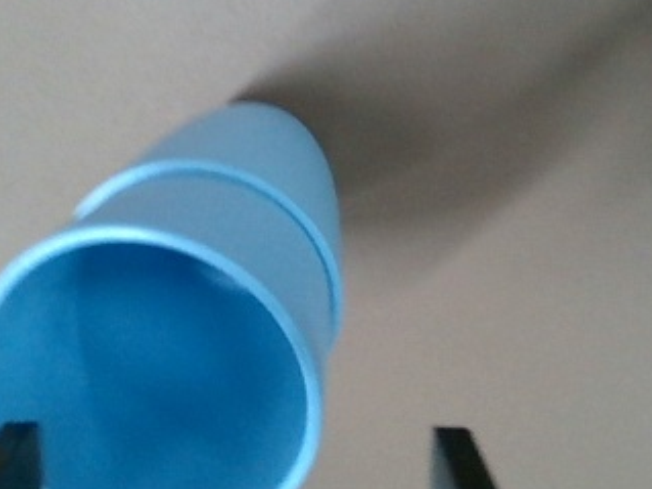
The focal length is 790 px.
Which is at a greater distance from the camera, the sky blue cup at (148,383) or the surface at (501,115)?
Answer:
the surface at (501,115)
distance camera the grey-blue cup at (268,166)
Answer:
208 millimetres
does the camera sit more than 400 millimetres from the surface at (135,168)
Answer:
no
